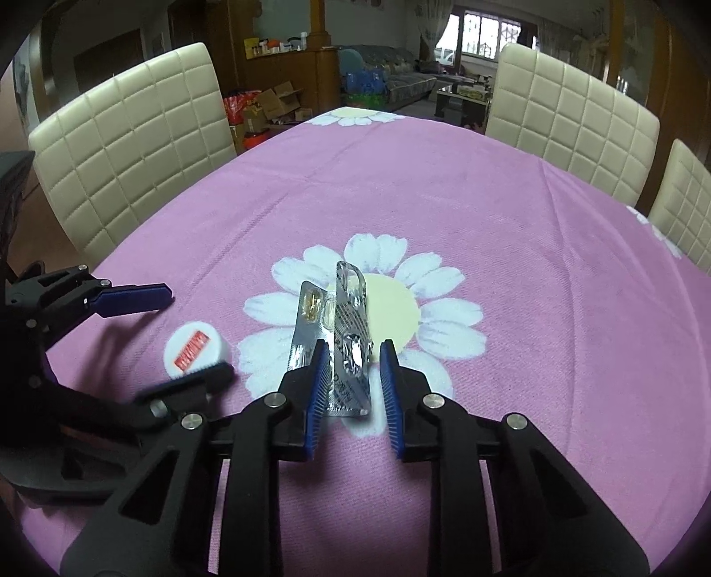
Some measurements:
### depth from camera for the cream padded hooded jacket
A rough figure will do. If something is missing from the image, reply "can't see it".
can't see it

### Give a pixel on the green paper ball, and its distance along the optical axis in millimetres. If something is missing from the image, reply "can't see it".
can't see it

